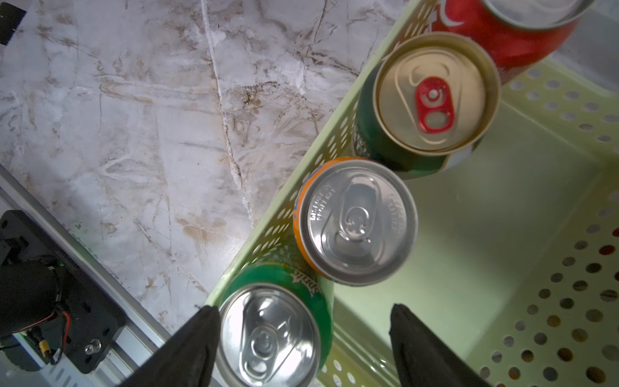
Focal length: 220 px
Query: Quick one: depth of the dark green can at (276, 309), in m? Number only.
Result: 0.106
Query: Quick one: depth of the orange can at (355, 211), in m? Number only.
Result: 0.102
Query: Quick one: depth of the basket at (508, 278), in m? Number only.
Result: 0.191
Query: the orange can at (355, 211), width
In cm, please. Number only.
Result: 5.7
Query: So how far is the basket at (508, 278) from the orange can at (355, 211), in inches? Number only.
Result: 7.5
